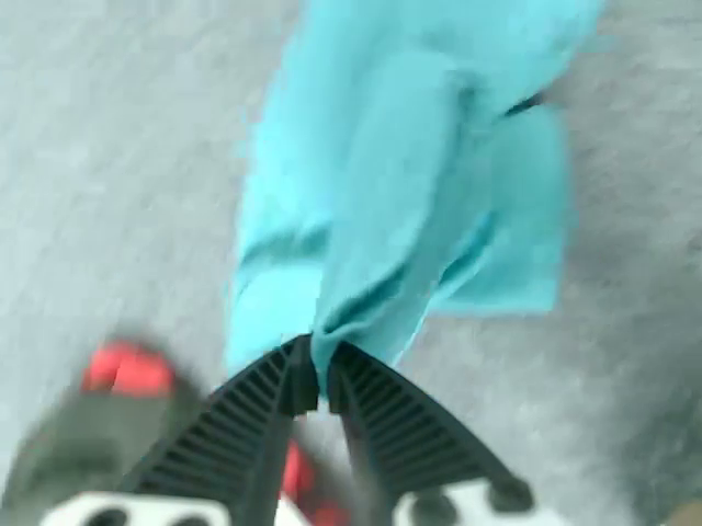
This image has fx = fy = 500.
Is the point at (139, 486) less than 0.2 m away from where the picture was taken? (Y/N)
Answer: Y
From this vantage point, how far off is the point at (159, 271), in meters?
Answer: about 0.289 m
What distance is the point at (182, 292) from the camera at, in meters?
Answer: about 0.286 m
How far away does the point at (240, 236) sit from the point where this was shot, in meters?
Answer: about 0.250 m
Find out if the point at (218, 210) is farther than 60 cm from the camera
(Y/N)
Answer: N
